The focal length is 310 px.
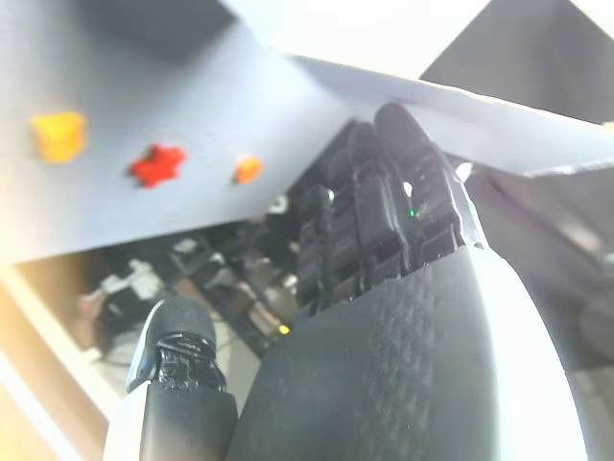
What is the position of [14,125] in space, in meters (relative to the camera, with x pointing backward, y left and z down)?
(-0.226, 0.232, -0.089)

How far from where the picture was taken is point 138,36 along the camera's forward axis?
9.57 inches

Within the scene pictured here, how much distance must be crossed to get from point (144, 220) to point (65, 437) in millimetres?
323

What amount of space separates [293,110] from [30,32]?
0.36 meters

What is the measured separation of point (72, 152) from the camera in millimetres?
261

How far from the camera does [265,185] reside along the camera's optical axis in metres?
0.68

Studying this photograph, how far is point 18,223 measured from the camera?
0.972 ft

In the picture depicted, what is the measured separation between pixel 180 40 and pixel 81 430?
535 mm

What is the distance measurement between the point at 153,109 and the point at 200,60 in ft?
0.22

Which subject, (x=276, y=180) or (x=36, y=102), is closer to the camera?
(x=36, y=102)

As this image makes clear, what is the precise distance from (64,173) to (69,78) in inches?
3.99

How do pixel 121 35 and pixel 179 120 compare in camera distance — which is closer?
pixel 121 35

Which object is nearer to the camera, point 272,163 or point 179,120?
point 179,120

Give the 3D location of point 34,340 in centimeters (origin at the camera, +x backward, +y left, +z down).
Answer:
(-49.1, 46.8, 15.2)

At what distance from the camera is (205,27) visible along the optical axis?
27.9 cm

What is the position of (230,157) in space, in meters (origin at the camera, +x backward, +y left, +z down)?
(-0.491, 0.152, -0.135)

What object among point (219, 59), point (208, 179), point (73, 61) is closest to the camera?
point (73, 61)

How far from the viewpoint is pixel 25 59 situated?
19.9 cm

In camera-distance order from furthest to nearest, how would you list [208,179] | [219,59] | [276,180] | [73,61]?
[276,180]
[208,179]
[219,59]
[73,61]

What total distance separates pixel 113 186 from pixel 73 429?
1.195 ft

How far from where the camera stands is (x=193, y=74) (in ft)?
1.02

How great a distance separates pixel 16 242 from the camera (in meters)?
0.31

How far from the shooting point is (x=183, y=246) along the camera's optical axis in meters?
1.47
